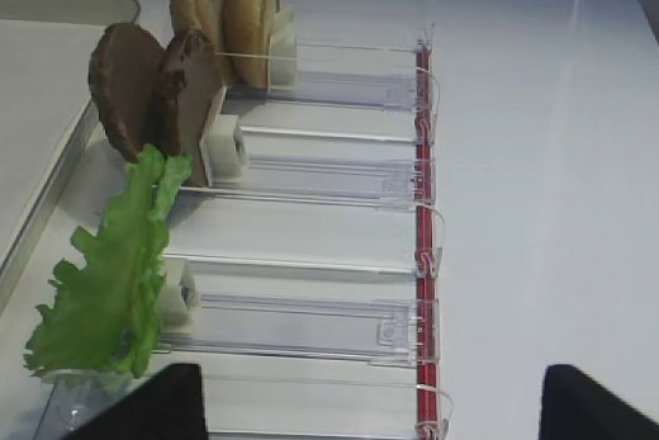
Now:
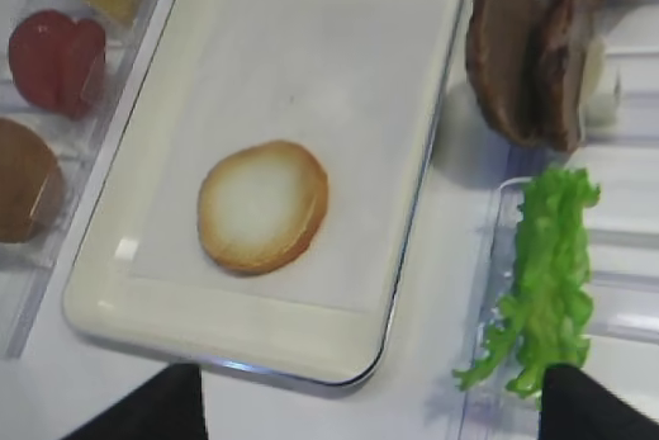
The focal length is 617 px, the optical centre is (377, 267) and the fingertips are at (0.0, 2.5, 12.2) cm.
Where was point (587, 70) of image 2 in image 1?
[209, 115]
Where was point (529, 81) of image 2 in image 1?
[155, 116]
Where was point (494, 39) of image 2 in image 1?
[119, 63]
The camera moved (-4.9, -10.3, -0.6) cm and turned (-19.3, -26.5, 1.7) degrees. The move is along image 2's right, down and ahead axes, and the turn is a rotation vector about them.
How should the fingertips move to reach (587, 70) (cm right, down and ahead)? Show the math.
In image 1: (209, 115)
Lens distortion: small
With the camera's turn undone = (209, 115) rotated by (19.3, 26.5, -1.7) degrees = (491, -131)
Shift in y = -131 − 70 = -201 px
Pixels from centre = -131 − 267 = -398 px
Depth = (focal length × move down − pixels from centre × move ahead) / shift = (617 × (-10.3) − (-398) × (-0.6)) / (-201) = (-6355.1 − 238.8) / (-201) = -6593.9 / (-201) = 32.8 cm
Right of the camera = (x − centre x) × depth / focal length = (587 − 377) × 32.8 / 617 = 11.2 cm
Down from the camera = (y − centre y) × depth / focal length = (70 − 267) × 32.8 / 617 = -10.5 cm
From the fingertips = (right, down, depth) − fingertips = (11.2, -10.5, 32.8) − (0.0, 2.5, 12.2) = (11.2, -13.0, 20.6) cm
Between the fingers? no
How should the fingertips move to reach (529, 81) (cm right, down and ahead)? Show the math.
In image 1: (155, 116)
Lens distortion: small
With the camera's turn undone = (155, 116) rotated by (19.3, 26.5, -1.7) degrees = (434, -116)
Shift in y = -116 − 81 = -197 px
Pixels from centre = -116 − 267 = -383 px
Depth = (focal length × move down − pixels from centre × move ahead) / shift = (617 × (-10.3) − (-383) × (-0.6)) / (-197) = (-6355.1 − 229.8) / (-197) = -6584.9 / (-197) = 33.4 cm
Right of the camera = (x − centre x) × depth / focal length = (529 − 377) × 33.4 / 617 = 8.2 cm
Down from the camera = (y − centre y) × depth / focal length = (81 − 267) × 33.4 / 617 = -10.1 cm
From the fingertips = (right, down, depth) − fingertips = (8.2, -10.1, 33.4) − (0.0, 2.5, 12.2) = (8.2, -12.6, 21.2) cm
Between the fingers? no
